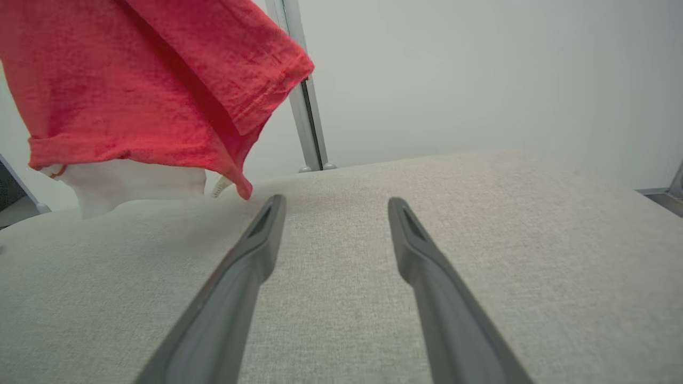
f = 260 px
camera-to-point column 320, row 334 distance: 187 mm
measured depth of point column 590, row 353: 151 mm
deeper of point column 364, row 330 and point column 156, row 255: Point column 156, row 255
dist point column 590, row 353 to point column 50, row 203: 1373 mm
closer to camera (point column 167, row 276 vs point column 50, row 203): Point column 167, row 276
point column 414, row 145 camera distance: 694 mm
